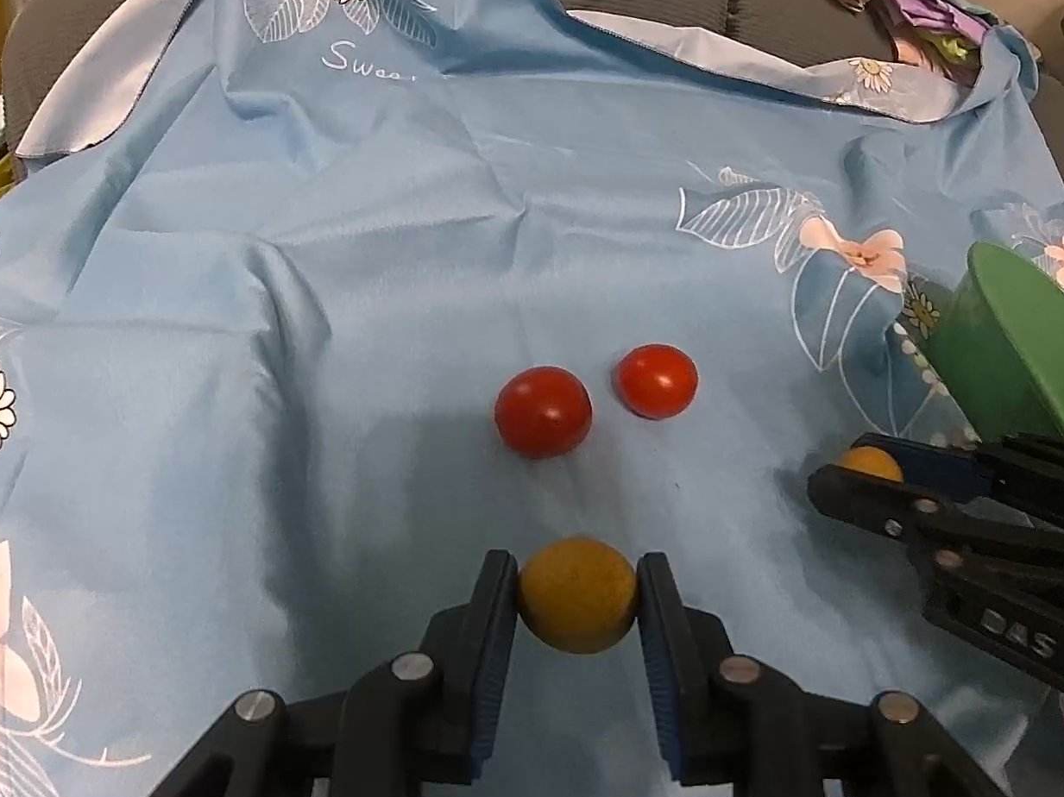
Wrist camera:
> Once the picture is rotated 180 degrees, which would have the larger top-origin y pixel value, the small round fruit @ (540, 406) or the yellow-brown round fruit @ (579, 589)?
The small round fruit
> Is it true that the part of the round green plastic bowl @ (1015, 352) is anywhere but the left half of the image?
Yes
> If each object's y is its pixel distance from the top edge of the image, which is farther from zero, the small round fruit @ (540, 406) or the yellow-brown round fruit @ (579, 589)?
The yellow-brown round fruit
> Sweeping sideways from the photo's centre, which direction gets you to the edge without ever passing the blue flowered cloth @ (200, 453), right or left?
Right
